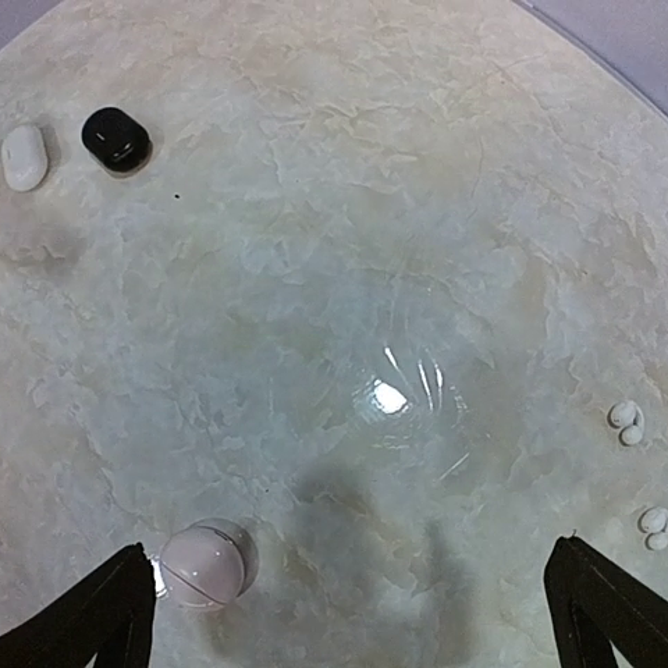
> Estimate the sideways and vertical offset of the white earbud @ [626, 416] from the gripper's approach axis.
Move the gripper 6.8 inches to the right and 2.6 inches down.
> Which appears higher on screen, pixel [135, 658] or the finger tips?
The finger tips are higher in the image.
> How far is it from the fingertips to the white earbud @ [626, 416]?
Looks like 9.2 inches.
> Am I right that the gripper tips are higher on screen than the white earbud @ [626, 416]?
No.
